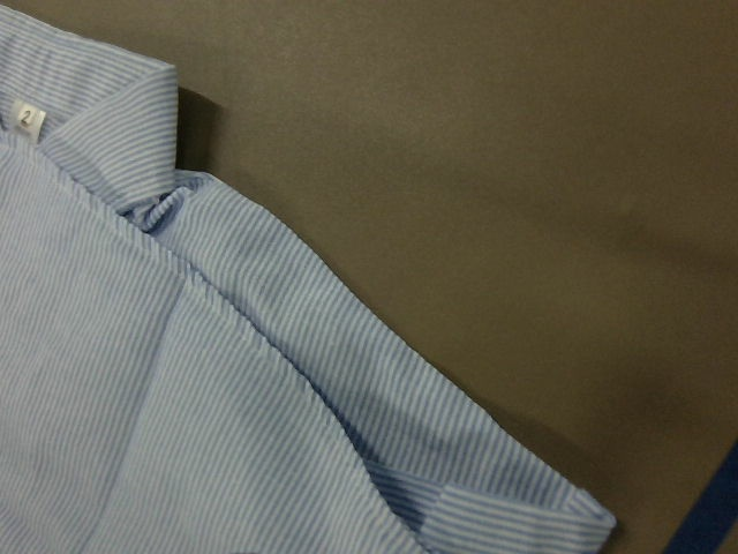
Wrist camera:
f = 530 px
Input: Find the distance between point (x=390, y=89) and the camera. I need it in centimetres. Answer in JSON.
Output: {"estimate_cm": 18.8}
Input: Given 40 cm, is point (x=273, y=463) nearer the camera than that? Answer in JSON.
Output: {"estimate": true}
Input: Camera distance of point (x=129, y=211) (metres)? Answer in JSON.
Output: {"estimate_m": 0.218}
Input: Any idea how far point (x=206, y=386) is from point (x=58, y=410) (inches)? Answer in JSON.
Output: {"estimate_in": 2.9}
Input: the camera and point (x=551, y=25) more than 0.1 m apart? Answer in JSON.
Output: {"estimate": true}
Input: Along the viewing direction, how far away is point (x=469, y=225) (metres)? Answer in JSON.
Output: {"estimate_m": 0.175}
